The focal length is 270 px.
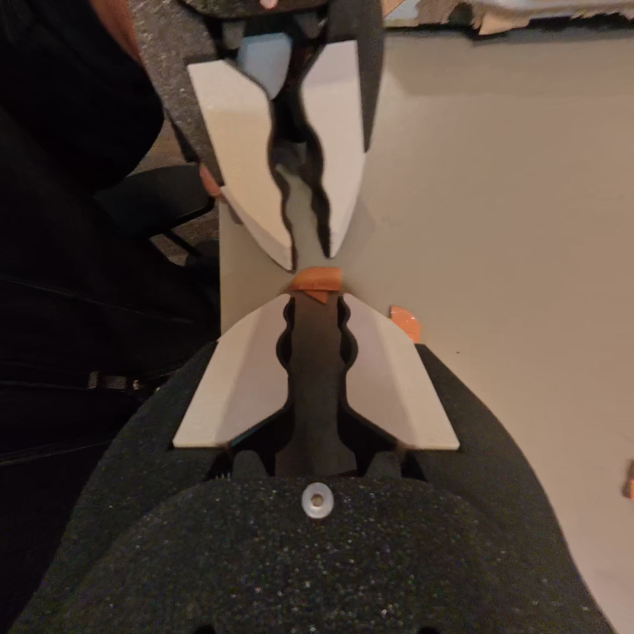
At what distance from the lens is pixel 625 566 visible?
117 mm

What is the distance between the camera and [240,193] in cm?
12.3

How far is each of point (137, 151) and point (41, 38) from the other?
0.276 ft

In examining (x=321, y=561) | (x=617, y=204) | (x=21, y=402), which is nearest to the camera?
(x=321, y=561)

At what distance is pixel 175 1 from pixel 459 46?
191mm

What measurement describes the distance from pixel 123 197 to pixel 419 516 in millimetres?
432

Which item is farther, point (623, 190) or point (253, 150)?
point (623, 190)

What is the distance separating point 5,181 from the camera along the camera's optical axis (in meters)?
0.139

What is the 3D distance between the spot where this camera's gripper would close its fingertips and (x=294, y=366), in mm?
44

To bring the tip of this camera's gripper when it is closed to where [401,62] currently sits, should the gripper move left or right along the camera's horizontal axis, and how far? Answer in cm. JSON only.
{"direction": "right", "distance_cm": 6.0}

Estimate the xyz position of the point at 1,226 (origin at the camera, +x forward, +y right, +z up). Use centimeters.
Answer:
(13.0, -15.3, 4.4)

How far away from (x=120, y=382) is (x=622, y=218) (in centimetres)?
29.4

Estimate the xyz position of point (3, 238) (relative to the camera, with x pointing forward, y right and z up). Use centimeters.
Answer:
(12.8, -15.1, 3.8)

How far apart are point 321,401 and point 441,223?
0.129 m

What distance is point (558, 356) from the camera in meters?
0.137

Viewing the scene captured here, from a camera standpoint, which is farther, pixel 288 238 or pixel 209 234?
pixel 209 234

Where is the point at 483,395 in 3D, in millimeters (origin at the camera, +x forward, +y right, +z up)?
(140, 88, -41)

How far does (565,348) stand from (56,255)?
0.911ft

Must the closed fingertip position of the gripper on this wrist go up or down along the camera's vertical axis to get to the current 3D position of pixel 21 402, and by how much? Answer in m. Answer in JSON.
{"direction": "down", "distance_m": 0.046}

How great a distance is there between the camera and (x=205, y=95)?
103 mm

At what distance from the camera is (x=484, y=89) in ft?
0.570

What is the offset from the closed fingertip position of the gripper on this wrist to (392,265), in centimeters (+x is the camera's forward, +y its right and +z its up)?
(1.8, 4.6, 2.2)

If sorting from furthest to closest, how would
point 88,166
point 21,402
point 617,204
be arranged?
point 88,166
point 617,204
point 21,402

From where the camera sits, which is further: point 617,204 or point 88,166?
point 88,166

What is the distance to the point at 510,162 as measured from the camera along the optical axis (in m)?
0.162

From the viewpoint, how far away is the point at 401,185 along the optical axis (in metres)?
0.171

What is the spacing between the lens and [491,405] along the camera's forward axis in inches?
5.44
